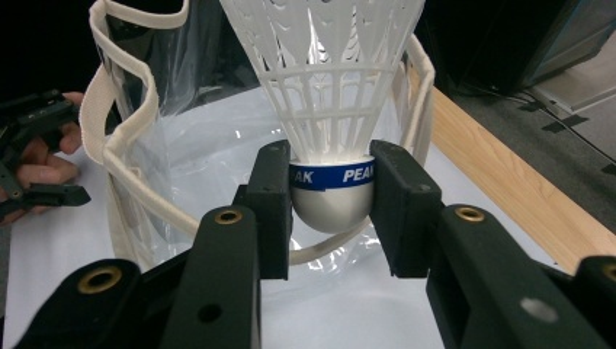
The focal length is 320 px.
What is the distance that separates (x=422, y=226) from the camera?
0.266 ft

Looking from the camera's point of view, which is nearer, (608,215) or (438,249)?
(438,249)

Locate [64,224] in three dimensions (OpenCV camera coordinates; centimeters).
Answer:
(-27.5, 5.7, 35.5)

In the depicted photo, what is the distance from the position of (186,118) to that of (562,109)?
1.644m

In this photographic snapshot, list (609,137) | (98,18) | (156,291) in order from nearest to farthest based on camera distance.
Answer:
(156,291) < (98,18) < (609,137)

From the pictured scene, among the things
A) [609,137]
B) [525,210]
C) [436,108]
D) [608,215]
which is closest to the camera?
[525,210]

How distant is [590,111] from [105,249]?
73.02 inches

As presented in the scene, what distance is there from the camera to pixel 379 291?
0.987 ft

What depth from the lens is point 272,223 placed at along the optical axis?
0.080 m

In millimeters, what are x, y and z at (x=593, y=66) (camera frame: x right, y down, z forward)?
(1434, -542, 1575)

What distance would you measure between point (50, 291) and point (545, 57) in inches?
67.93

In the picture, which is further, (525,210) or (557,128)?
(557,128)

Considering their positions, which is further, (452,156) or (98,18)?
(452,156)

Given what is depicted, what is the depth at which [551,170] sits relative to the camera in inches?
47.75

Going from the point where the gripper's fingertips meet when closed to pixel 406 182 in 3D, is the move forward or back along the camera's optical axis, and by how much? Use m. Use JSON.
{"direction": "back", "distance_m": 0.030}

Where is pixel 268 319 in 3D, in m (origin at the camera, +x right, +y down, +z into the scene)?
(-0.036, 0.133, 0.289)

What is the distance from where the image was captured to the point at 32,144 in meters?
0.316

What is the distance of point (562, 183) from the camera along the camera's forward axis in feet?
3.855

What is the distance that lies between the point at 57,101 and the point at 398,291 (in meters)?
0.394

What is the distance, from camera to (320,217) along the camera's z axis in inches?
3.87

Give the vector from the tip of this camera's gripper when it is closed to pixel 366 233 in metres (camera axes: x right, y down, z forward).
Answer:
(0.055, 0.057, 0.225)

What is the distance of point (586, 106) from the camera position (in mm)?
1414

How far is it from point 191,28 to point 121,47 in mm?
66

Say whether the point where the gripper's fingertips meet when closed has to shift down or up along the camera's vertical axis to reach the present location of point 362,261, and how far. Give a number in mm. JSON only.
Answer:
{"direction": "down", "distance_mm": 81}

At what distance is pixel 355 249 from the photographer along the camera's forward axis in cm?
32.7

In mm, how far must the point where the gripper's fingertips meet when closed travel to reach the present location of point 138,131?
109
